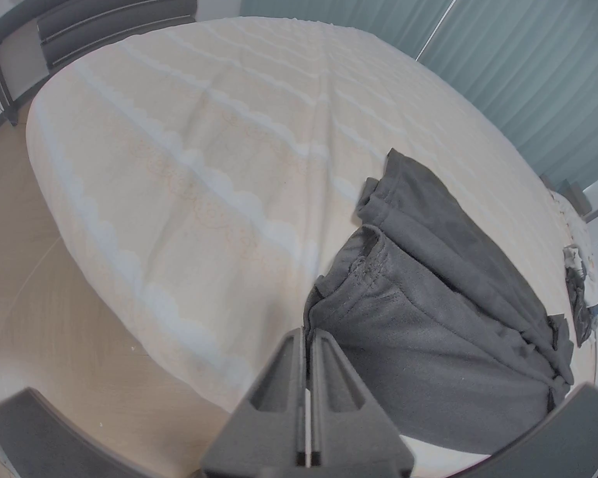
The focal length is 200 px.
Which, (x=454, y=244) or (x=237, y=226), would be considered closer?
(x=237, y=226)

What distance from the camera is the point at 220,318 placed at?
94 millimetres

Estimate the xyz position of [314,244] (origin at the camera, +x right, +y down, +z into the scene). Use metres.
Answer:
(0.010, 0.004, 0.123)

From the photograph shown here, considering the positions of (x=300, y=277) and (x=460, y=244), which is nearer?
(x=300, y=277)

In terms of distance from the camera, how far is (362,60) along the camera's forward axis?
36.0 cm

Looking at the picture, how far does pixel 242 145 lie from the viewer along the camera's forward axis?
0.143m

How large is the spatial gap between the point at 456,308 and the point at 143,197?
22.5 cm

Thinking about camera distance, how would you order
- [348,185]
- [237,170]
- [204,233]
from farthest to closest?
1. [348,185]
2. [237,170]
3. [204,233]

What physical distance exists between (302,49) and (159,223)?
40.6 centimetres

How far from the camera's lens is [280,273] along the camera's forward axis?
110 millimetres

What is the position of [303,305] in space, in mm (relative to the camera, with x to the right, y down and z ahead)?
(2, 36, 107)

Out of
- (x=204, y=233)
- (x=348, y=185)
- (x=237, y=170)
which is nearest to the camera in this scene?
(x=204, y=233)

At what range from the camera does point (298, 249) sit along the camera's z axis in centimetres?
11.9

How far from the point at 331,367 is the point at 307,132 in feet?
0.588

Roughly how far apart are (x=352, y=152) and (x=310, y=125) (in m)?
0.048

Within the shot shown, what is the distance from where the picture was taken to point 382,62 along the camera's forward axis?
415 mm

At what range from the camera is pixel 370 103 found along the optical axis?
0.788ft

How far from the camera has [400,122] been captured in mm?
241

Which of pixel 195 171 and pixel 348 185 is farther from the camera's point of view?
pixel 348 185

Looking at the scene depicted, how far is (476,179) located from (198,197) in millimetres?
387

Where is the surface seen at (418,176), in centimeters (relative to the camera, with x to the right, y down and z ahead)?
(11.1, -5.8, 16.5)

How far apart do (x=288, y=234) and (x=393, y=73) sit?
55.2cm

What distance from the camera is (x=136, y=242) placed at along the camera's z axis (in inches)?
3.73
